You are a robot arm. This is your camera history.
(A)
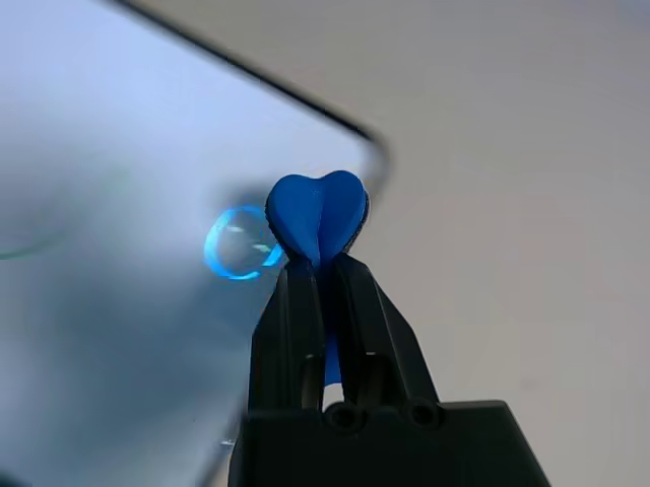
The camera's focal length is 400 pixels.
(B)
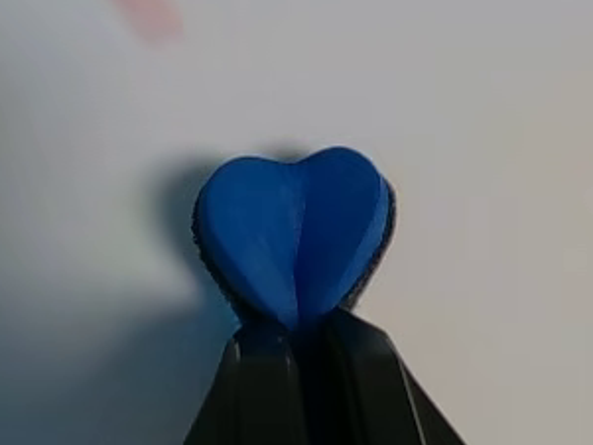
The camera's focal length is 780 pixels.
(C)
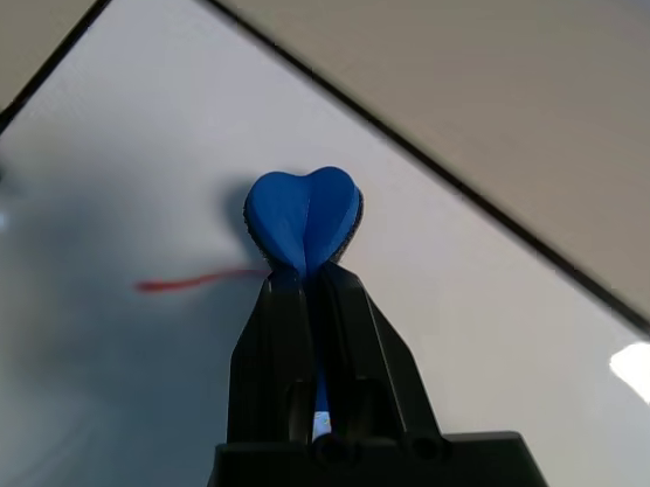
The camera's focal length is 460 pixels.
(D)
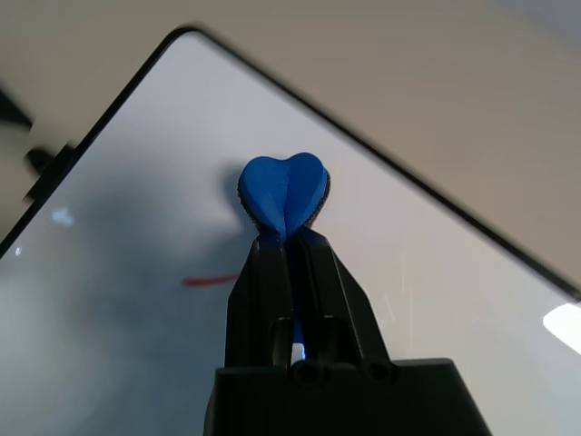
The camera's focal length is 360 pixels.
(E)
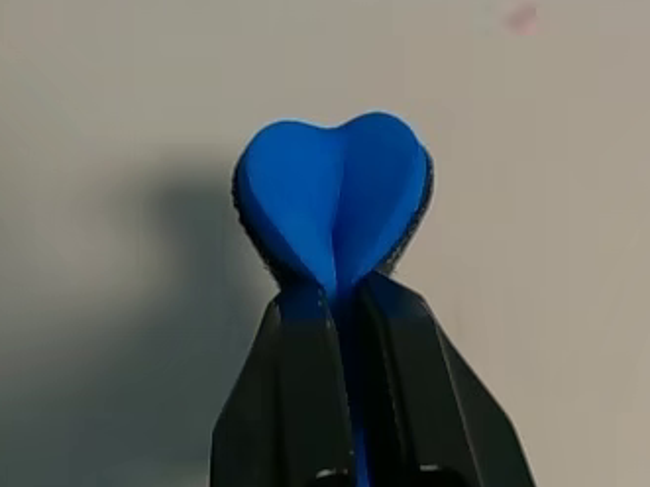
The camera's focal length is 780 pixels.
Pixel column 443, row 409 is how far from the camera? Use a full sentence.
From where the picture was taken, pixel column 443, row 409 is about 94 mm away.
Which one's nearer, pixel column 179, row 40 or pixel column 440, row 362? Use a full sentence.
Of the two, pixel column 179, row 40 and pixel column 440, row 362, the one nearest the camera is pixel column 440, row 362.
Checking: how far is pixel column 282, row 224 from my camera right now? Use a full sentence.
In this image, the depth of pixel column 282, row 224 is roughly 126 mm.
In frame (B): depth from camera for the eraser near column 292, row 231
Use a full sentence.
The scene depth at the eraser near column 292, row 231 is 139 mm.
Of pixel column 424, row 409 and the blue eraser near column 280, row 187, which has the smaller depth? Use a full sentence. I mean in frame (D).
Of pixel column 424, row 409 and the blue eraser near column 280, row 187, nearest the camera position is pixel column 424, row 409.
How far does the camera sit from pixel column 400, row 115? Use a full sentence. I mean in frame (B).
The depth of pixel column 400, row 115 is 178 mm.
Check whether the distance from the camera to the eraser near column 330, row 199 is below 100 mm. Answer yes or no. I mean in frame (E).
no
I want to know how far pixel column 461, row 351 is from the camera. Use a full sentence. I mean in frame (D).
Measured from the camera, pixel column 461, row 351 is 163 mm away.
